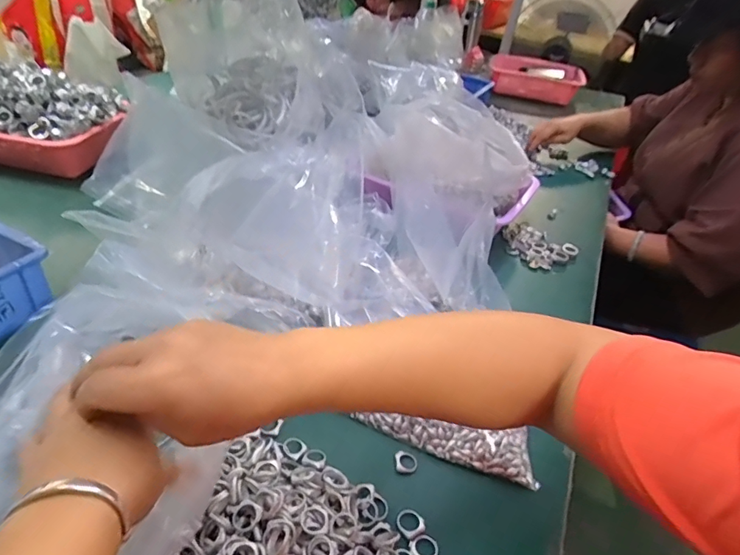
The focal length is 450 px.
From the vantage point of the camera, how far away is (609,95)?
119.4 cm

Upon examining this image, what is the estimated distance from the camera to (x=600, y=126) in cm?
96.4

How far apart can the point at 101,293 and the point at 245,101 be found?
38.5 cm

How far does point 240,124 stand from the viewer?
0.62 m

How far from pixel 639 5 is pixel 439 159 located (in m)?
0.83

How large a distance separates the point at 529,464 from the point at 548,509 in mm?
40

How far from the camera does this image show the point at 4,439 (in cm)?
29.9

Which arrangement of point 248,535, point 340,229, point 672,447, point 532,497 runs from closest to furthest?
1. point 672,447
2. point 248,535
3. point 532,497
4. point 340,229

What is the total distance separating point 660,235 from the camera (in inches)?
31.58

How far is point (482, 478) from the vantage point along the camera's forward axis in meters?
0.44

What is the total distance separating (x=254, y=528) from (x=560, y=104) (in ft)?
4.14

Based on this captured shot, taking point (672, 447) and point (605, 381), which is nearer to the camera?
point (672, 447)

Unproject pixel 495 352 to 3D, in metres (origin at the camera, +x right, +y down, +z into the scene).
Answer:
(0.079, 0.047, 0.288)

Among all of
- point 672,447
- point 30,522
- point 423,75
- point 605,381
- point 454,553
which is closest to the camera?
point 30,522

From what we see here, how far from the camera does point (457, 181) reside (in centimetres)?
73.0

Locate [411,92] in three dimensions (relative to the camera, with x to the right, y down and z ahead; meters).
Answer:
(0.088, -0.393, 0.961)

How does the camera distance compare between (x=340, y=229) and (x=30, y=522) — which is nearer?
(x=30, y=522)

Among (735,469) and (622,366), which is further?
(622,366)

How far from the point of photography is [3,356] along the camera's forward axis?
29.6 cm

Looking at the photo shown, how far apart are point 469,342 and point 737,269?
0.70 meters

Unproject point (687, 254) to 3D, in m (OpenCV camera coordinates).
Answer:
(0.522, -0.038, 0.745)

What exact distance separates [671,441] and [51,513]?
11.68 inches

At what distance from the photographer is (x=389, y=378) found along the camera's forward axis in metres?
0.28
